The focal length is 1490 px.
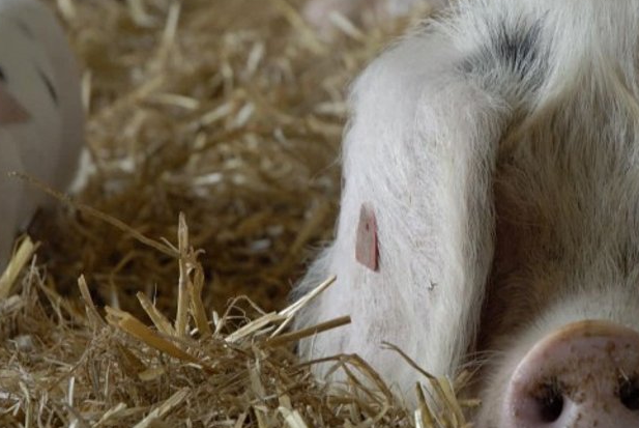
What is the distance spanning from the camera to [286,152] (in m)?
3.16

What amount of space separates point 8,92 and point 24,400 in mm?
830

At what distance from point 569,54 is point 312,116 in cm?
170

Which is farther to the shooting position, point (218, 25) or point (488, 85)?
point (218, 25)

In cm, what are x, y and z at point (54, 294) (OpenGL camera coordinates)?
(-37, -11, -207)

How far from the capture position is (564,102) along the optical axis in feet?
5.46

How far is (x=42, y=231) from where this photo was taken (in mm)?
2914

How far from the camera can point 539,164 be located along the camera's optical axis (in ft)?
5.42

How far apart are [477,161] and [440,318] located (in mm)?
176

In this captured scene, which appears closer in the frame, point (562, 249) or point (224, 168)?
point (562, 249)

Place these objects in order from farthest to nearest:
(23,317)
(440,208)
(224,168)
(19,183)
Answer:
(224,168) > (19,183) > (23,317) > (440,208)

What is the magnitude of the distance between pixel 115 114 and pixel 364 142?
1962 millimetres

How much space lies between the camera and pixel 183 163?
3.19 metres

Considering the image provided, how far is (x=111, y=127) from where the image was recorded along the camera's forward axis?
3.60 metres

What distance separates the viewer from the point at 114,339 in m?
1.76

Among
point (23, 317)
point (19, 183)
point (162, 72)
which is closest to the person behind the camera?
point (23, 317)

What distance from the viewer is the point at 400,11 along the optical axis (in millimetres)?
4297

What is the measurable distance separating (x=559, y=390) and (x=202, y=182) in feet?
5.47

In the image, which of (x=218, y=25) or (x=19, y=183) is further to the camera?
(x=218, y=25)

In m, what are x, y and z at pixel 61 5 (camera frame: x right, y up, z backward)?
(-0.84, 0.68, -4.85)

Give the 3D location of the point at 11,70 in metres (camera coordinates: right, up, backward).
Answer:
(-0.55, 0.26, -2.69)

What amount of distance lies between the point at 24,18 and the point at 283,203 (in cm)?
64

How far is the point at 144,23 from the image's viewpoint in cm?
473
